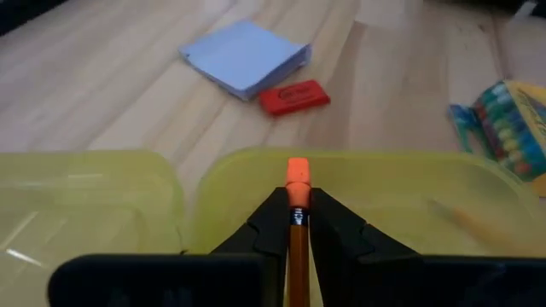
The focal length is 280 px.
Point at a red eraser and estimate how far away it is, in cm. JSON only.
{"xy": [294, 95], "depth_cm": 19.4}
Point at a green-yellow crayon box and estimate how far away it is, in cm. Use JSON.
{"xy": [512, 120], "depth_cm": 17.2}
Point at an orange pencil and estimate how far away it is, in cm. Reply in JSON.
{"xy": [298, 182], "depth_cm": 10.4}
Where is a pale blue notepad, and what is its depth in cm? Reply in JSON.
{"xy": [248, 55], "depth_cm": 21.7}
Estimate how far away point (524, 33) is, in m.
0.290
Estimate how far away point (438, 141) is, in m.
0.188
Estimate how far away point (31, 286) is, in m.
0.115
